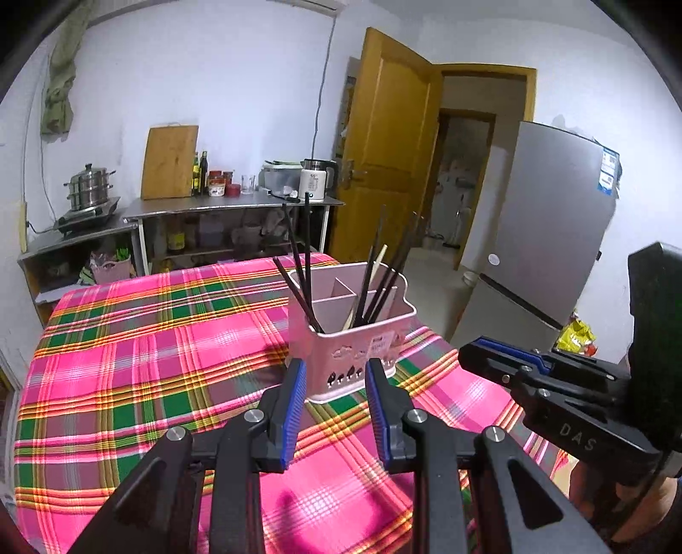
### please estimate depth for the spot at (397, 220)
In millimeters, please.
Approx. 1952 mm.

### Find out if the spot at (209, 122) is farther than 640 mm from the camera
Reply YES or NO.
YES.

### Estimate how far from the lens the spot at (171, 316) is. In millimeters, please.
Approx. 401 mm.

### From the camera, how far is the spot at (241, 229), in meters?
Approx. 1.532 m.

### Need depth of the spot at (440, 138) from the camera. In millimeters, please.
Approx. 2855 mm.

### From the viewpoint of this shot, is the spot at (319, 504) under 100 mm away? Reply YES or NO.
NO.

